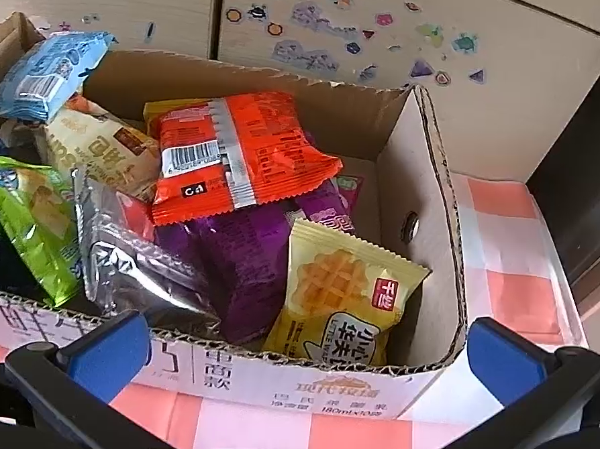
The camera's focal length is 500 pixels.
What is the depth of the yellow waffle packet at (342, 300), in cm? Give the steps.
Real span: about 5.7 cm
Edge pixels: (286, 285), (402, 316)
Apparent span = sqrt((402 - 286)^2 + (316 - 285)^2) = 120 px
Depth = focal length * real span / apparent span = 500 * 5.7 / 120 = 23.8 cm
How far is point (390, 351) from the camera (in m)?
0.25
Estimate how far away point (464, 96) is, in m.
0.34
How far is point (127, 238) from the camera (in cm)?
20.0
